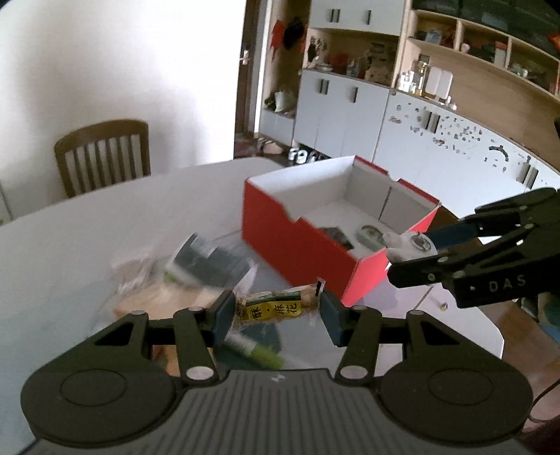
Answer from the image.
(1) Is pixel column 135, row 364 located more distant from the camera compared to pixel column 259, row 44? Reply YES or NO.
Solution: NO
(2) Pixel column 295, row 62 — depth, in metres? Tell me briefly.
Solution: The depth is 2.53m.
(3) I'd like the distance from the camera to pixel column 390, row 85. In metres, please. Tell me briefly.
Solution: Close to 1.67m.
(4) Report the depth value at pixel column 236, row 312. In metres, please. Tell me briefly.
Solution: Roughly 0.15m from the viewpoint.
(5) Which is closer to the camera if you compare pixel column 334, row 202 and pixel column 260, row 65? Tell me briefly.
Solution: I'd say pixel column 334, row 202.
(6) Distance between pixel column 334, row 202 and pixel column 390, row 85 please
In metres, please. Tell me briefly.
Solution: Looks like 1.73m.
